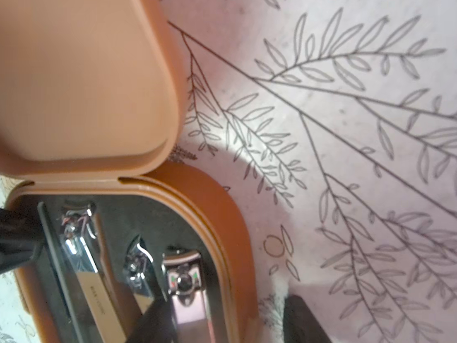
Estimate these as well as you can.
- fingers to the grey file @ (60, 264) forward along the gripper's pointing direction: 2.1 centimetres
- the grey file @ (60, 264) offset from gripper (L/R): 6.8 centimetres left
